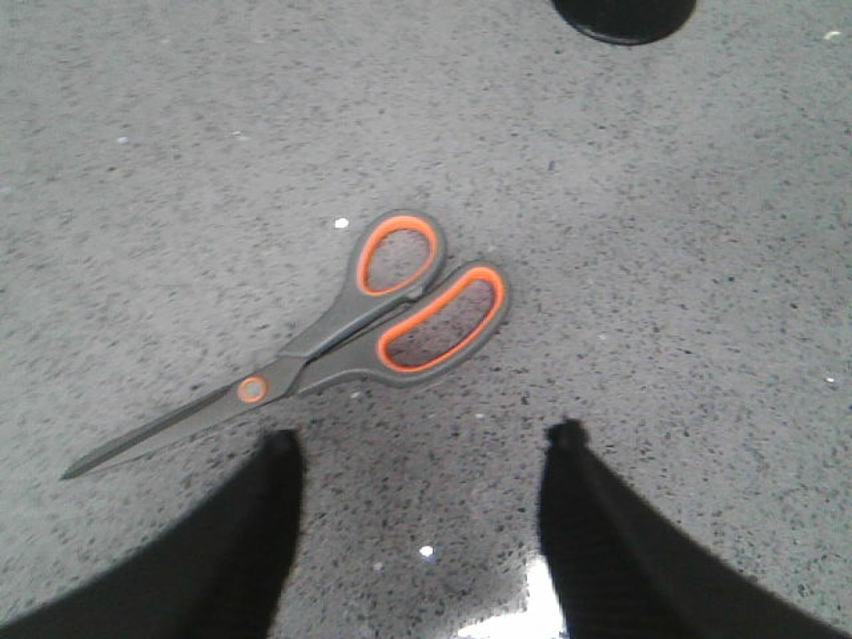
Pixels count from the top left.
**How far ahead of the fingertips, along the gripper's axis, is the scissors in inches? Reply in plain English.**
Roughly 6.5 inches.

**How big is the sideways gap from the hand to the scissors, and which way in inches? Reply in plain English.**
About 1.4 inches left.

